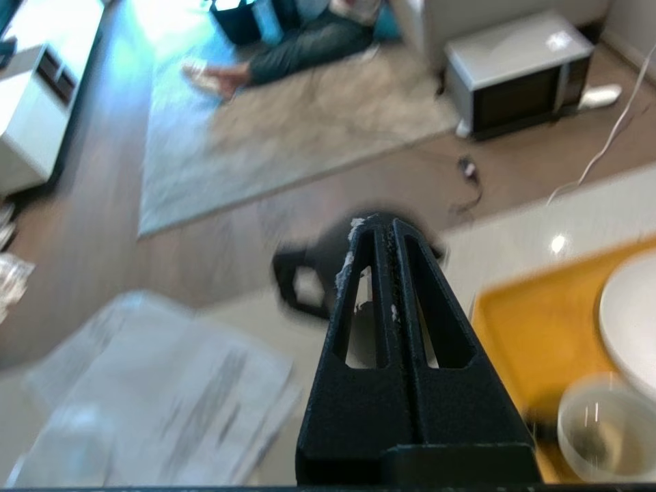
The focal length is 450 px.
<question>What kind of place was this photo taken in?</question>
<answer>A home living area</answer>
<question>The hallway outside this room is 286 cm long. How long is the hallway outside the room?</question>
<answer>286 cm</answer>
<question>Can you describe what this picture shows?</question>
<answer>A black gripper points over a pale counter with a dark handled vessel, white sheets and an orange tray of dishes, while a microwave and a person's legs are visible on the floor beyond.</answer>
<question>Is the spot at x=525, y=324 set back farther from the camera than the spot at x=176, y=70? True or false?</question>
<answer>false</answer>
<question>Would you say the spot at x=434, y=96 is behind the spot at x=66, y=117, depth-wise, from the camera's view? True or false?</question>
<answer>false</answer>
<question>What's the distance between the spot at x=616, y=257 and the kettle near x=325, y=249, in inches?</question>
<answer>16</answer>
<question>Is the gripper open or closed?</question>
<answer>The gripper is closed, with its two black fingers together.</answer>
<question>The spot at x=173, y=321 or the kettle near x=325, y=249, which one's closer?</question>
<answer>kettle near x=325, y=249</answer>
